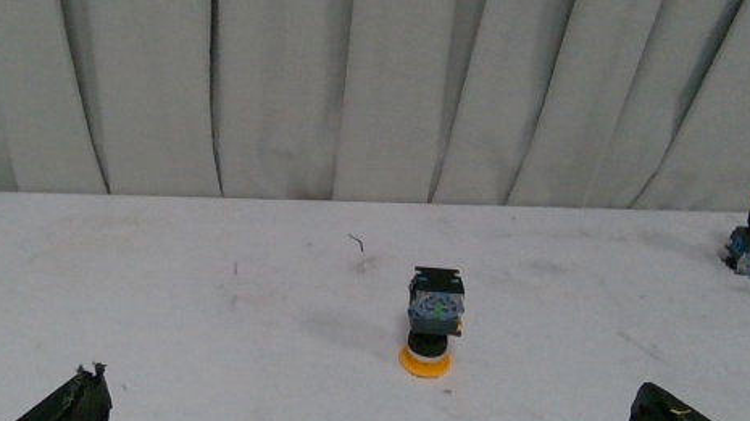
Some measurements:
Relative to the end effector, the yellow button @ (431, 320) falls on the right.
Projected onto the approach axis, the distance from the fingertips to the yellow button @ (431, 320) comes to 11 inches.
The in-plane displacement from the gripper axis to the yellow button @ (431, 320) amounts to 3 inches right and 8 inches down.
